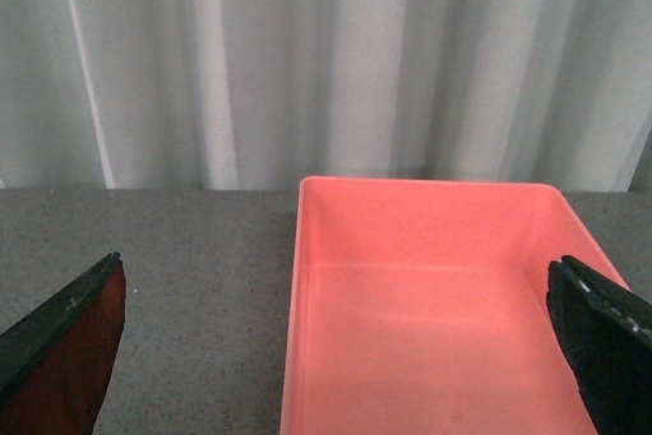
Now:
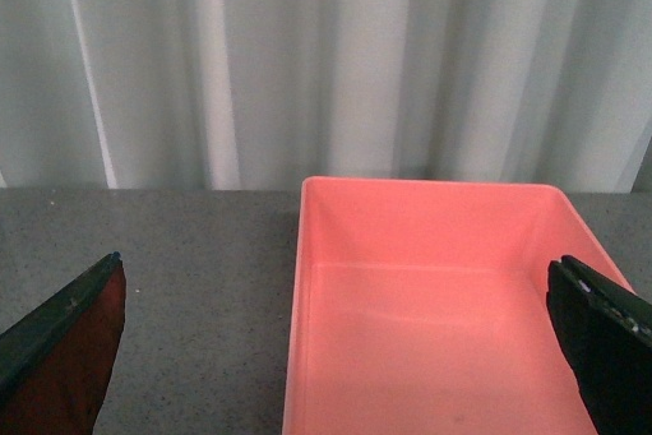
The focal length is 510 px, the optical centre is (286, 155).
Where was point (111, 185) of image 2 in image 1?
[109, 185]
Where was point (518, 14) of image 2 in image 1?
[515, 14]
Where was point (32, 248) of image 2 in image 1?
[30, 248]
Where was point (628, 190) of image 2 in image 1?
[625, 189]
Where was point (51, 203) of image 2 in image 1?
[49, 203]
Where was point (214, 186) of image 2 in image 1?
[213, 186]
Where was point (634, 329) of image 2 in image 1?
on the gripper
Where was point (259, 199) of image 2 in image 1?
[257, 199]
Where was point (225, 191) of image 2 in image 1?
[223, 191]
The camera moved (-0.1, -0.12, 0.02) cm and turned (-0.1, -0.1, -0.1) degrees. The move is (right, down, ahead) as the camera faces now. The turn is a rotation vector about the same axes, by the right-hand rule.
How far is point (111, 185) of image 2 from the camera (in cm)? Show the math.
Same point in image 1: (109, 185)
Lens distortion: small
With the camera's turn undone = (109, 185) rotated by (0.1, 0.1, 0.1) degrees = (110, 184)
Shift in x = 110 - 111 = -1 px, too small to triangulate
Estimated depth ~ 67.9 cm
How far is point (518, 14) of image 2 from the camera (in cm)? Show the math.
Same point in image 1: (515, 14)
Lens distortion: small
With the camera's turn undone = (515, 14) rotated by (0.1, 0.1, 0.1) degrees = (516, 13)
Shift in x = 516 - 518 = -2 px, too small to triangulate
Estimated depth ~ 53.0 cm
